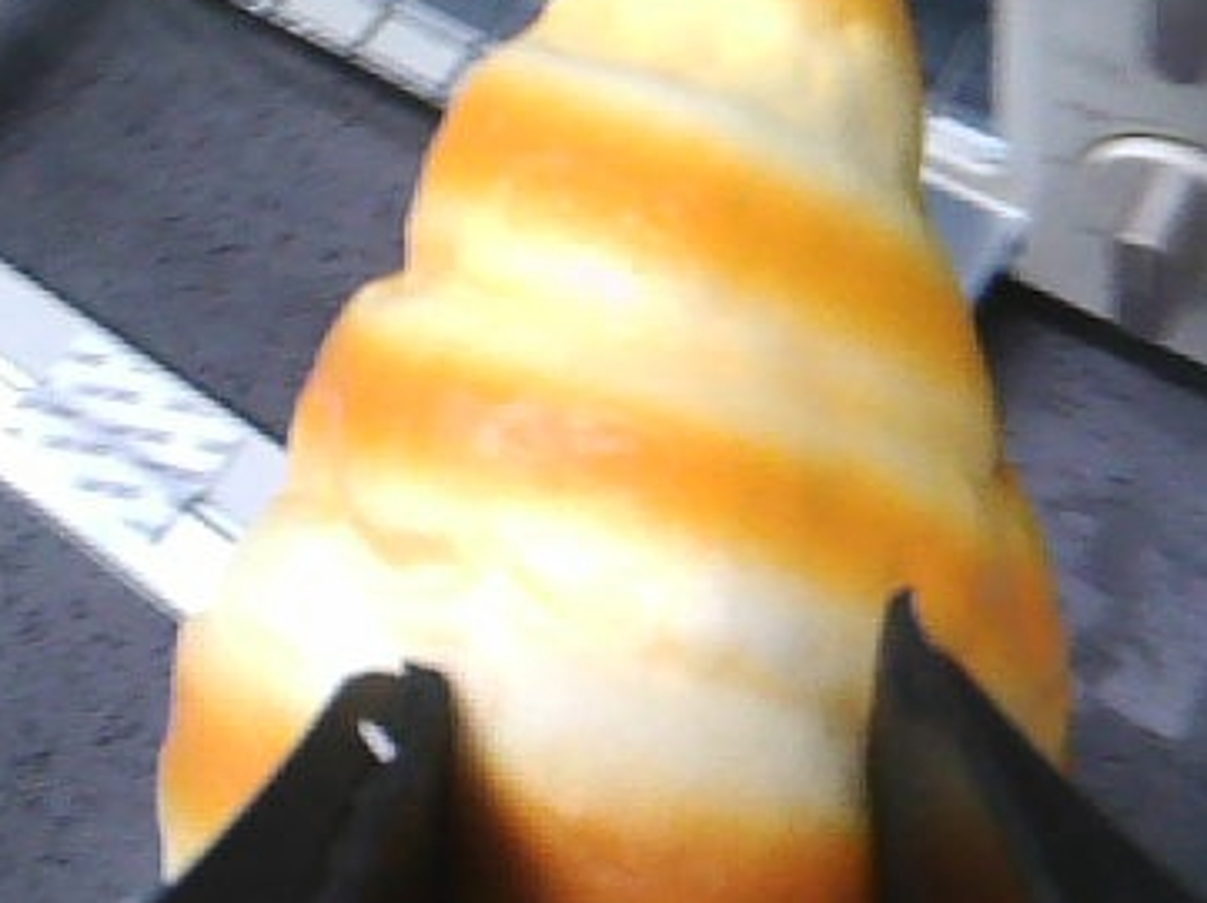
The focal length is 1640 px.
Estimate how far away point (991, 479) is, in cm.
13.9
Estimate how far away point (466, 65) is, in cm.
38.2
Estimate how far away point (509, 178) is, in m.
0.133
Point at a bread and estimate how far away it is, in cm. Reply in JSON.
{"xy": [650, 513], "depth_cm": 11.8}
